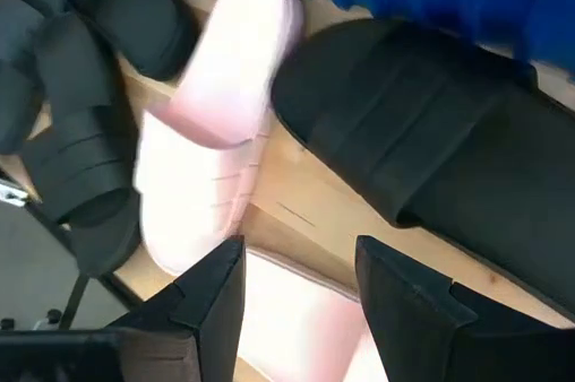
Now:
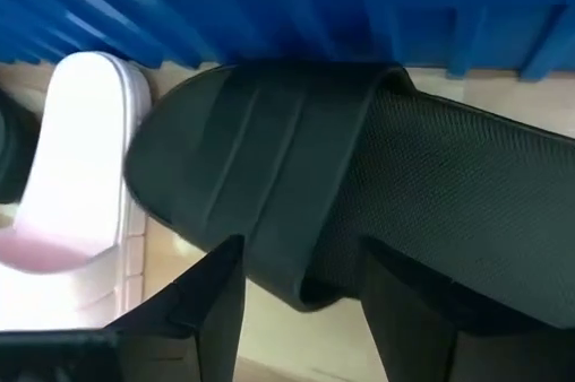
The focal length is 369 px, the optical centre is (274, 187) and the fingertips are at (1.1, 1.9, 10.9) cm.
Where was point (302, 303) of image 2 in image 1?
[395, 221]
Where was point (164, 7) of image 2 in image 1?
out of view
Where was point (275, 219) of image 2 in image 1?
[396, 161]
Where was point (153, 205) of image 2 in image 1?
[292, 123]
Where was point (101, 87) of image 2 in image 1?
[264, 4]
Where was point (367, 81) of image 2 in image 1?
[502, 77]
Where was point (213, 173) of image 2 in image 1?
[353, 111]
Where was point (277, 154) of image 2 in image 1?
[412, 112]
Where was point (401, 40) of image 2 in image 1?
[542, 45]
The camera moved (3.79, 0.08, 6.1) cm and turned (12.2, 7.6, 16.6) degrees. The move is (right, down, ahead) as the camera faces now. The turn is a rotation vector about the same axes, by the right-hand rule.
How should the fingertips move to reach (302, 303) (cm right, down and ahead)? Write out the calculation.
Same point in image 1: (395, 221)
Lens distortion: small
Without the rotation = (395, 221) rotated by (-12.2, -7.6, -16.6) degrees = (362, 270)
Parallax in x = 362 − 302 = 60 px
Pixels from centre = 362 − 274 = 88 px
Depth = (focal length × move right − pixels from centre × move ahead) / parallax = (369 × 3.79 − 88 × 6.1) / 60 = (1398.51 − 536.8) / 60 = 861.71 / 60 = 14.4 cm
Right of the camera = (x − centre x) × depth / focal length = (302 − 274) × 14.4 / 369 = 1.1 cm
Down from the camera = (y − centre y) × depth / focal length = (303 − 187) × 14.4 / 369 = 4.5 cm
From the fingertips = (right, down, depth) − fingertips = (1.1, 4.5, 14.4) − (1.1, 1.9, 10.9) = (0.0, 2.6, 3.5) cm
Would closing now pinch that exact spot? no
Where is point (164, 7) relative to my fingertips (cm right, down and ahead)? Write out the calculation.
Same point in image 1: out of view, so can't triangulate
Depth ≈ 17.4 cm
Right of the camera = (x − centre x) × depth / focal length = (164 − 274) × 17.4 / 369 = -5.2 cm
Down from the camera = (y − centre y) × depth / focal length = (7 − 187) × 17.4 / 369 = -8.5 cm
From the fingertips = (right, down, depth) − fingertips = (-5.2, -8.5, 17.4) − (1.1, 1.9, 10.9) = (-6.3, -10.4, 6.5) cm
Would closing now pinch that exact spot? no
